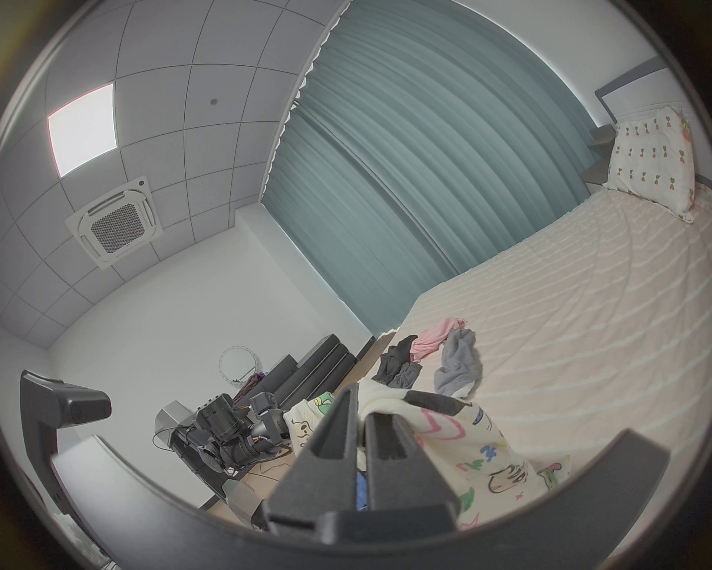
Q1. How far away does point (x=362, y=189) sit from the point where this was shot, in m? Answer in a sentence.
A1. Point (x=362, y=189) has a depth from the camera of 1.771 meters.

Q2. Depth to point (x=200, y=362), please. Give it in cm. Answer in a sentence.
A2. Seen from the camera, point (x=200, y=362) lies at a depth of 186.8 centimeters.

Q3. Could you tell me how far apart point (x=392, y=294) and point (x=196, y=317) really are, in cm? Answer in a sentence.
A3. Point (x=196, y=317) lies at a distance from point (x=392, y=294) of about 256.2 centimeters.

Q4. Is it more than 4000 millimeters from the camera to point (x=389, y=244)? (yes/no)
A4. no

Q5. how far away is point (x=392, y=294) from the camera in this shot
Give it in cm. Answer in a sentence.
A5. From the viewpoint of this photo, point (x=392, y=294) is 229.4 centimeters away.

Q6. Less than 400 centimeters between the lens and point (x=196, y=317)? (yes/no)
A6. yes

